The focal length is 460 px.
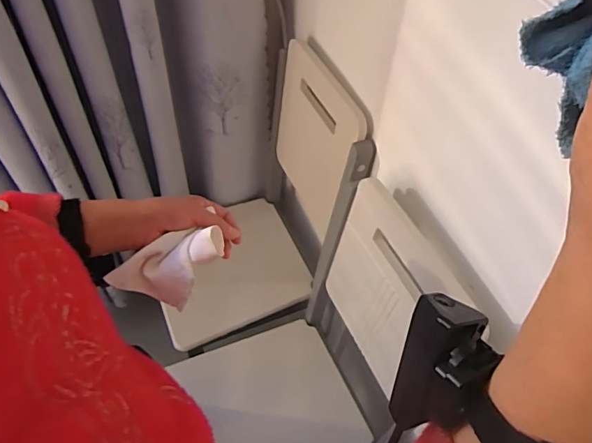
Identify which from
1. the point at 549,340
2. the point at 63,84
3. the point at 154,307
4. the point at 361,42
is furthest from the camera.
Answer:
the point at 154,307

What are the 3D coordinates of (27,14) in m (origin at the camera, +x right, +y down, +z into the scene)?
(-0.408, -0.315, 0.694)

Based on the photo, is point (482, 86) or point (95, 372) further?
point (482, 86)

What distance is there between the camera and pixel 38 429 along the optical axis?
21.1 cm

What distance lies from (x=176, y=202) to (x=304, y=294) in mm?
659

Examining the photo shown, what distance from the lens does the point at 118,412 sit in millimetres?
274

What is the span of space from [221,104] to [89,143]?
11.14 inches

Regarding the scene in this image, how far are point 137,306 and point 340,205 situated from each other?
0.517 metres

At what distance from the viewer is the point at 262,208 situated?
1284mm

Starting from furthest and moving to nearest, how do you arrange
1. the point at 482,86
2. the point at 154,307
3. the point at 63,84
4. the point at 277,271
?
the point at 277,271, the point at 154,307, the point at 63,84, the point at 482,86

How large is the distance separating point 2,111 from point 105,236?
0.444 meters

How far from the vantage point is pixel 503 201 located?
0.541m

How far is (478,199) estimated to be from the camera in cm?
59.5

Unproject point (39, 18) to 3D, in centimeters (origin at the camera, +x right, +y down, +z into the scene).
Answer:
(-39.9, -31.6, 71.0)

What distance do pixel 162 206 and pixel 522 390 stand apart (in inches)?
15.66

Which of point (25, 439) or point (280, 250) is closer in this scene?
point (25, 439)

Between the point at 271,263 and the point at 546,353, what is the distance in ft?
3.291

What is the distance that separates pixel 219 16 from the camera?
0.846m

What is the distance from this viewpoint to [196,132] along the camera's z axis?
103.2 centimetres

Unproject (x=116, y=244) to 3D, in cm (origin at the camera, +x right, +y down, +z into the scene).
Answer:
(-19.1, 2.5, 48.7)

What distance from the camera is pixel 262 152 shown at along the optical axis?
1.207 metres

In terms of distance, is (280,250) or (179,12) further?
(280,250)

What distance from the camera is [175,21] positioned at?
85.5 cm
